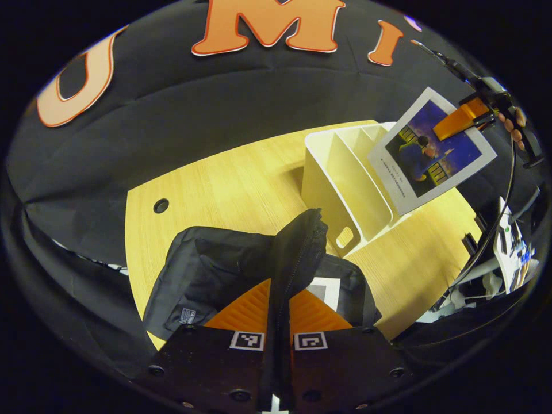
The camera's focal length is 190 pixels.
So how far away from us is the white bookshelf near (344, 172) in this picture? The white bookshelf near (344, 172) appears at a camera distance of 39.5 centimeters.
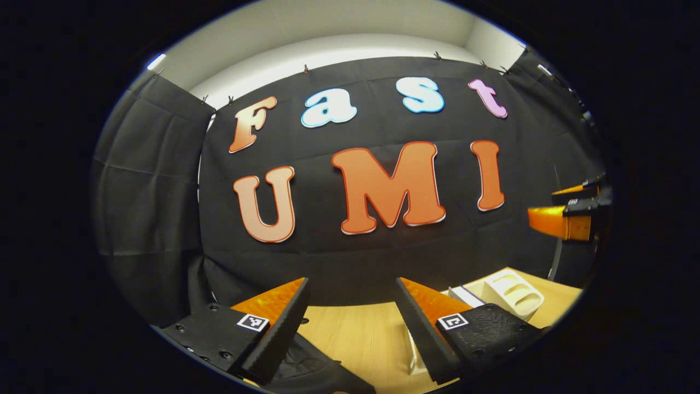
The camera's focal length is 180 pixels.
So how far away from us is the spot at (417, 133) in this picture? The spot at (417, 133) appears at a camera distance of 56.3 centimeters.
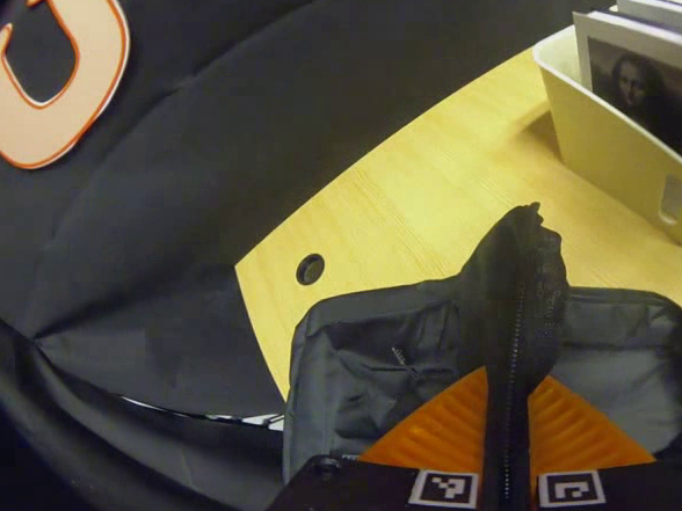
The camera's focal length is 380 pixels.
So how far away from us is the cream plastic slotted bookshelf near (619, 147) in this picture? The cream plastic slotted bookshelf near (619, 147) appears at a camera distance of 26.7 centimeters.
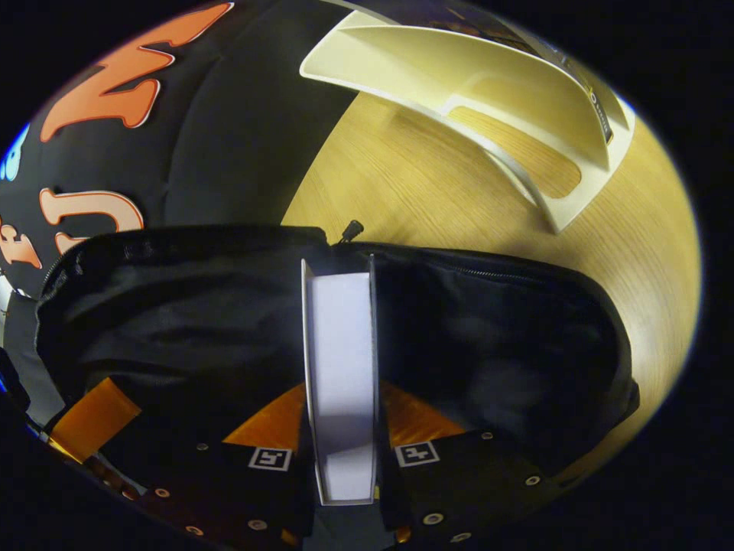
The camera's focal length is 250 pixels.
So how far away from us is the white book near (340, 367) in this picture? The white book near (340, 367) appears at a camera distance of 11.9 centimeters.
